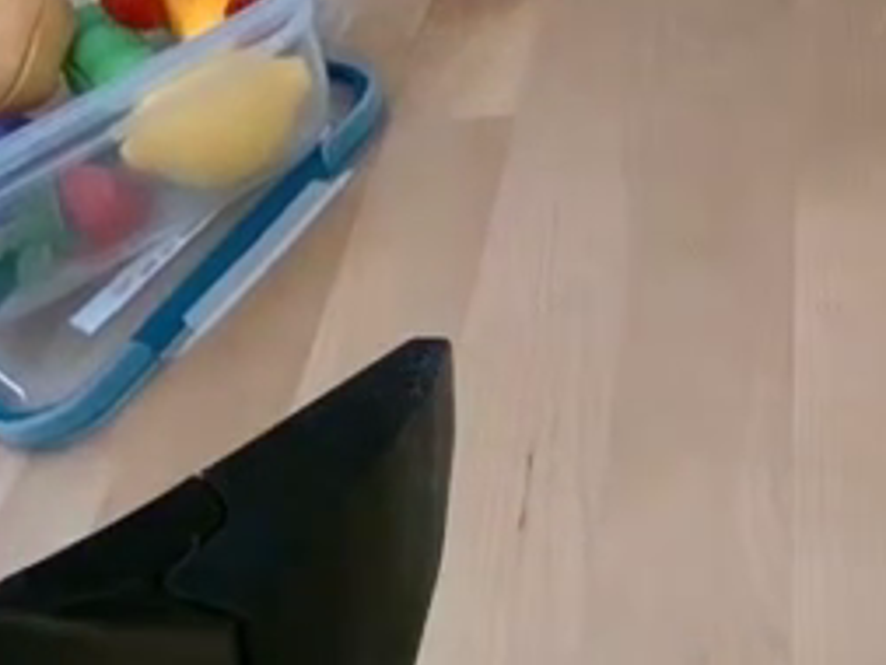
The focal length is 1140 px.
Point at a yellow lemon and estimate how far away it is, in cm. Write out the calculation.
Location: (218, 117)
Edge pixels: (127, 119), (295, 119)
Size in pixels = 295 - 127 = 168 px
Physical size ≈ 5.2 cm
Distance = focal length × physical size / size in pixels = 1140 × 5.2 / 168 = 35.3 cm
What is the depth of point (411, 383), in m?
0.098
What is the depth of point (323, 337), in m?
0.330
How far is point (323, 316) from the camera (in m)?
0.336
